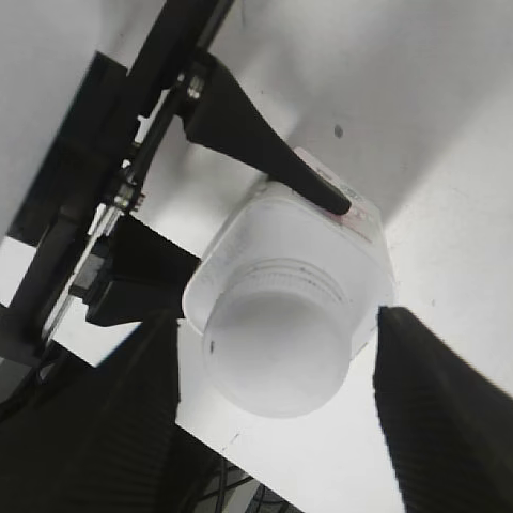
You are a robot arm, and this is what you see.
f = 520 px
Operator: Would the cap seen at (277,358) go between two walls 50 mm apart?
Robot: yes
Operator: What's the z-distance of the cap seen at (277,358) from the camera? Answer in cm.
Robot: 13.2 cm
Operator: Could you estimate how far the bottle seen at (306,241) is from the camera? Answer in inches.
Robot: 6.0 in
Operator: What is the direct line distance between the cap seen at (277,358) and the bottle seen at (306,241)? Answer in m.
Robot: 0.036 m
